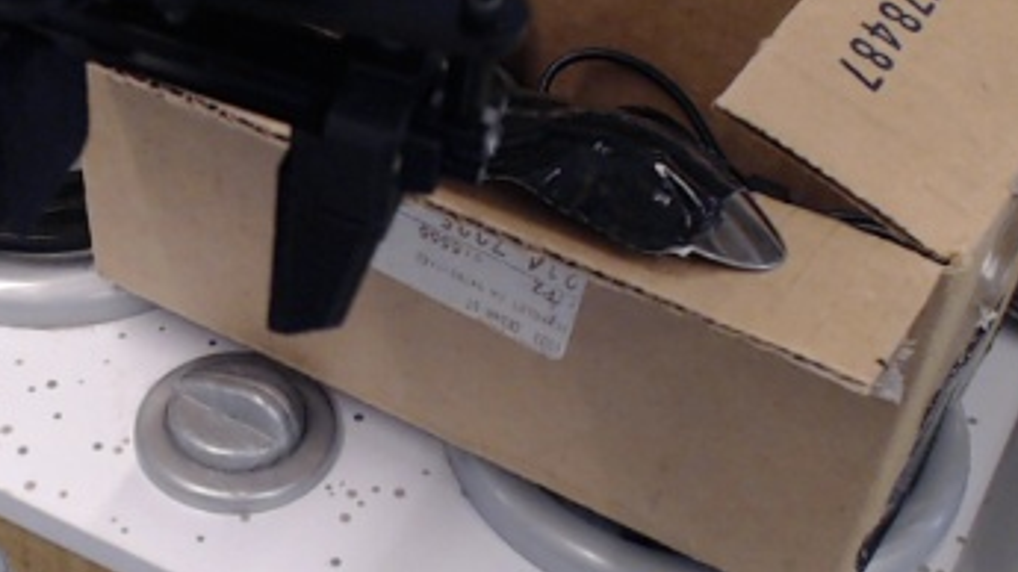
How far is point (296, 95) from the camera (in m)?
0.255
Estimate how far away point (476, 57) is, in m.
0.234
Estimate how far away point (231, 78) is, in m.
0.257
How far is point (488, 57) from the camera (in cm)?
23.4
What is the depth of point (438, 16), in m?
0.236
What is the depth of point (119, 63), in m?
0.264
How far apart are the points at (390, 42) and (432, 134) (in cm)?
1.8
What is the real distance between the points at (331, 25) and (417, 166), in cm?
2.9
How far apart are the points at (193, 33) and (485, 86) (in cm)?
4.4
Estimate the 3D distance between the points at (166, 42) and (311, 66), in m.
0.021
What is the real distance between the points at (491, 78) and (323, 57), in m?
0.026
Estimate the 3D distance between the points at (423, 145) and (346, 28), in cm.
2.4
